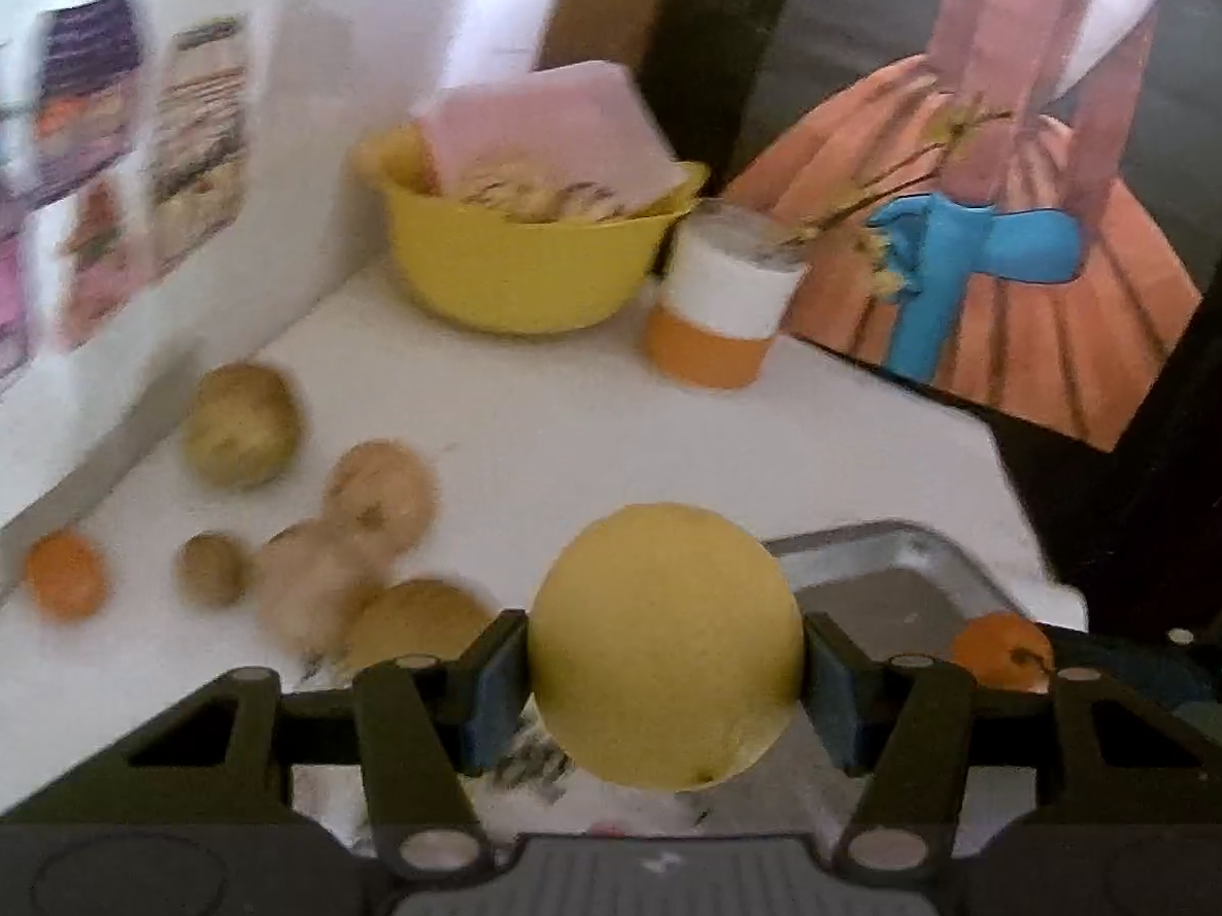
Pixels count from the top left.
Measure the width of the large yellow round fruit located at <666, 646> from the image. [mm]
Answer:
48
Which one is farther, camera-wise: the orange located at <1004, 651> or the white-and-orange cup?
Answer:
white-and-orange cup
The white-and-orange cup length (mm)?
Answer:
114
